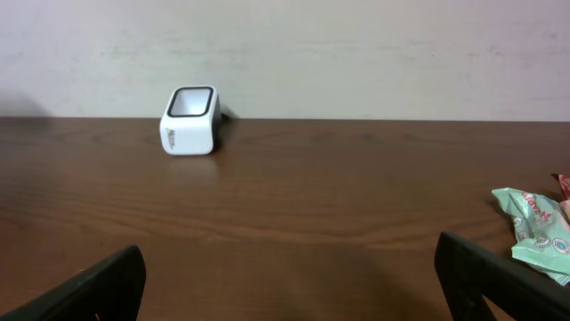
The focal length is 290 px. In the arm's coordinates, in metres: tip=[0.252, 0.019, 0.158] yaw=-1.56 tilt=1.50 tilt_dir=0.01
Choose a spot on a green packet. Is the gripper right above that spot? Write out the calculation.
Green packet: at (541, 249)
Going straight down, the gripper lands: below the picture
Offset right in the picture: about 0.237 m
Offset up in the picture: about 0.128 m
Picture right, in the arm's axes = (cos(yaw), sin(yaw)) = (cos(-1.56), sin(-1.56)) = (0.011, -1.000)
Picture up, in the arm's axes = (-sin(yaw), cos(yaw)) = (1.000, 0.011)
Move = offset right * picture right + offset up * picture up = 0.237 * (0.011, -1.000) + 0.128 * (1.000, 0.011) = (0.131, -0.236) m
Goal = tip + move = (0.252, 0.019) + (0.131, -0.236) = (0.383, -0.217) m
Length of the move = sqrt(0.131^2 + (-0.236)^2) = 0.270 m
Lined up (within 0.02 m)? 0.270 >= 0.02, so no
